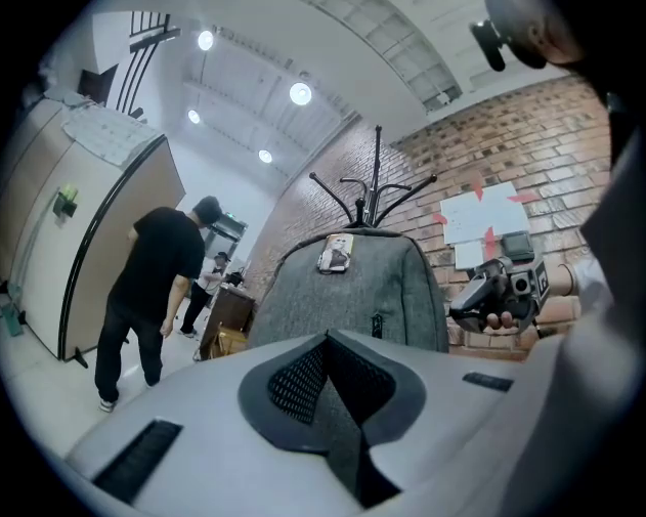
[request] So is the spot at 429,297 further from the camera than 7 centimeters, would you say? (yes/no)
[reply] Yes
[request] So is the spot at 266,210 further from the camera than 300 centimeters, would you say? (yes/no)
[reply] Yes
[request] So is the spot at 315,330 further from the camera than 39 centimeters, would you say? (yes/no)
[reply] No
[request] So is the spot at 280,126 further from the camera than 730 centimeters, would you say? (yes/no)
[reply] No
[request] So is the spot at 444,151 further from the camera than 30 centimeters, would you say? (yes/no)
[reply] Yes
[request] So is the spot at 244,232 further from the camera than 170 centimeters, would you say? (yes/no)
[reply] Yes
